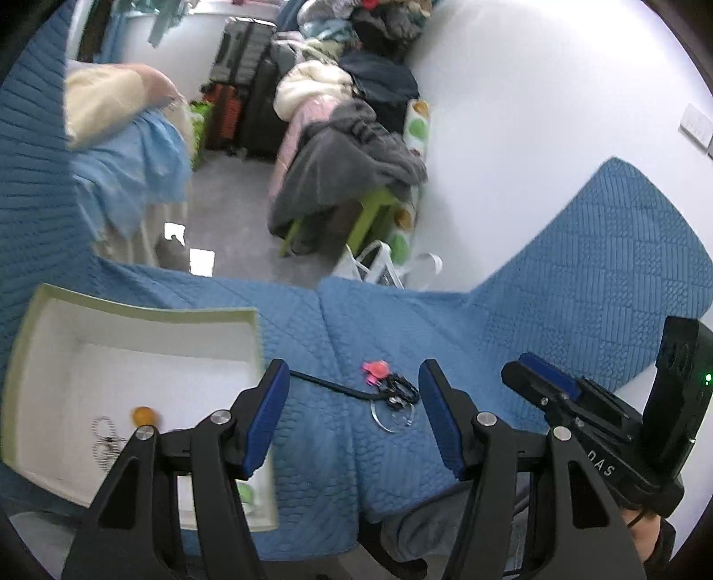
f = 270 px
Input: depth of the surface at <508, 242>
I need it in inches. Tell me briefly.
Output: From the viewpoint of this photo, the surface at <508, 242> is 24.1 in away.
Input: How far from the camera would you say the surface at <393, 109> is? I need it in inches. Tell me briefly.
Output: Looking through the camera, the surface at <393, 109> is about 36.2 in away.
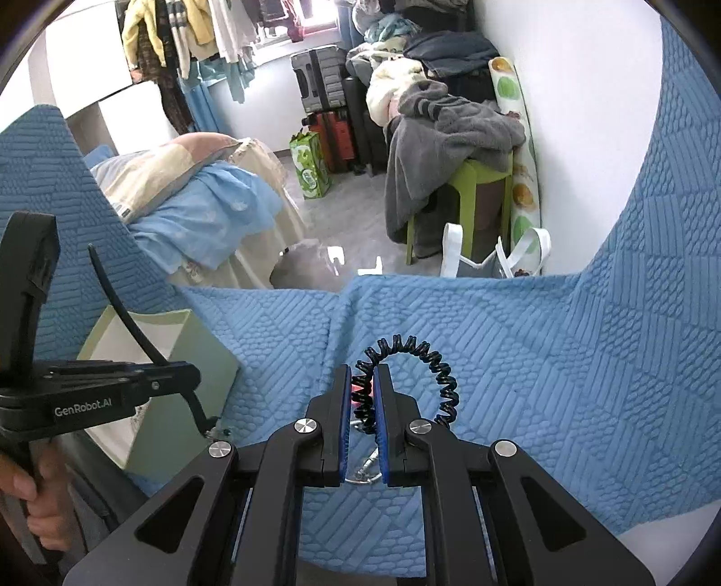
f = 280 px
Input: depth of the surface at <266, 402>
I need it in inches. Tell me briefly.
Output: From the viewpoint of this photo, the surface at <266, 402> is 11.3 in away.
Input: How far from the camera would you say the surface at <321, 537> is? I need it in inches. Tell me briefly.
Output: Looking through the camera, the surface at <321, 537> is about 7.2 in away.
